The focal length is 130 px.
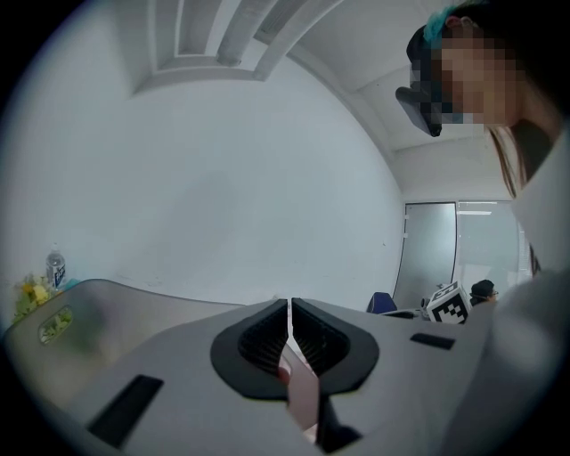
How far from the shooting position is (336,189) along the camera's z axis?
0.844 meters

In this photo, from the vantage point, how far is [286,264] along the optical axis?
2.140 feet

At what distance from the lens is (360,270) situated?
107.2 centimetres

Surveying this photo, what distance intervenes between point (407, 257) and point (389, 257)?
2.409 ft

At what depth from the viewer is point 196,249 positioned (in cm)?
43.7

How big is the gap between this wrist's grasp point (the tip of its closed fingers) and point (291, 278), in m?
0.599

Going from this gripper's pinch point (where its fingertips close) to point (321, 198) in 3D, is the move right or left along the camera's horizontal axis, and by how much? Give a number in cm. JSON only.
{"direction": "right", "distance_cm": 19.3}

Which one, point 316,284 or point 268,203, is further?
point 316,284

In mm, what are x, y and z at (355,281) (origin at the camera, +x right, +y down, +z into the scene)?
(592, 465, 1040)

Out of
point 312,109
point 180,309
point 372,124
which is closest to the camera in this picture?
point 180,309

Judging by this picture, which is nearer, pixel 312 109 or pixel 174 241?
pixel 174 241

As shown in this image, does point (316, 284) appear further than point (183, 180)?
Yes

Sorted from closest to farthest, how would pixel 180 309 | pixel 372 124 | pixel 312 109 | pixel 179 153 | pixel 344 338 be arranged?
pixel 344 338 < pixel 180 309 < pixel 179 153 < pixel 312 109 < pixel 372 124

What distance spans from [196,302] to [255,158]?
0.557 metres

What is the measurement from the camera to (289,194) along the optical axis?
0.648 metres

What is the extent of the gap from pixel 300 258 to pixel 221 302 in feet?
1.413

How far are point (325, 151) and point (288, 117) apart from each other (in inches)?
12.45

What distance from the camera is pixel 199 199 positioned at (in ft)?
1.429

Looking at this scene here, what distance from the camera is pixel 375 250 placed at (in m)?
1.238

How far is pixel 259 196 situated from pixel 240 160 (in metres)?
0.172

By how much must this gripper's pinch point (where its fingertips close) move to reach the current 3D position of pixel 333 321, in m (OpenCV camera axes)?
(0.019, 0.001, -0.043)

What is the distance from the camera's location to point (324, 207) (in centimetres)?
78.6

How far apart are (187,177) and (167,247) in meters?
0.258

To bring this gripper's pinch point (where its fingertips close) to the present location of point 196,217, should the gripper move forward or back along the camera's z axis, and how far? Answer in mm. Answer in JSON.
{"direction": "forward", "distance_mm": 324}

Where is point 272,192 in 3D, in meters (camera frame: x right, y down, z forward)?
(-0.063, -0.160, 0.599)

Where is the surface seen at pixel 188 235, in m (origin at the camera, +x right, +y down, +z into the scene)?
(-0.353, 0.028, 0.421)

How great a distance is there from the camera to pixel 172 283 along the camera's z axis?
1.263ft
